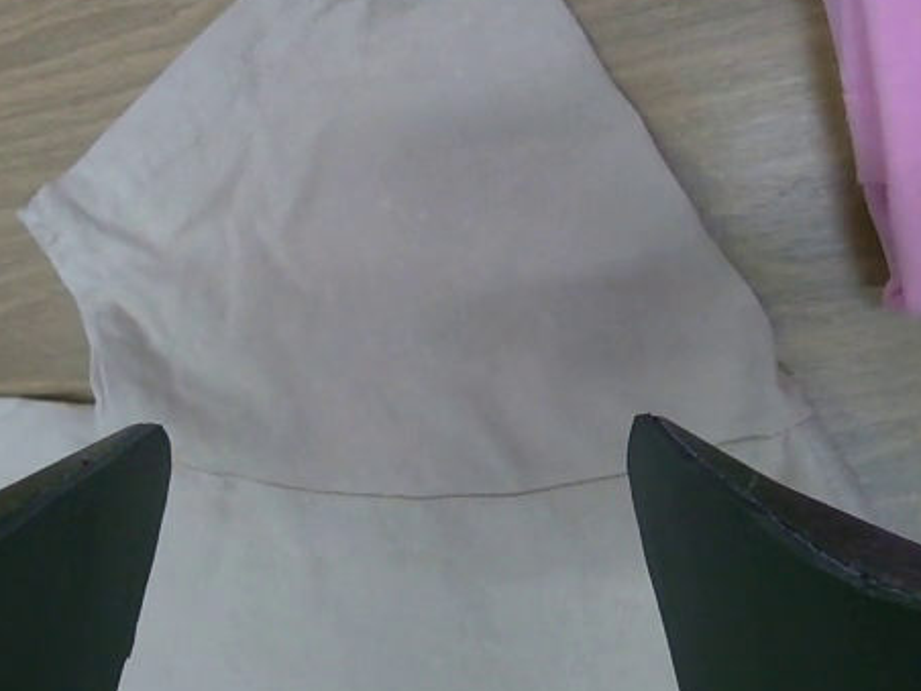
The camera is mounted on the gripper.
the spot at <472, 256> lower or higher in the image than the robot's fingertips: higher
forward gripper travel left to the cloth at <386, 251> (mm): 91
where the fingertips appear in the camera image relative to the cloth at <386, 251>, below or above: below
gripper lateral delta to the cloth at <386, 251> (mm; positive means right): -6
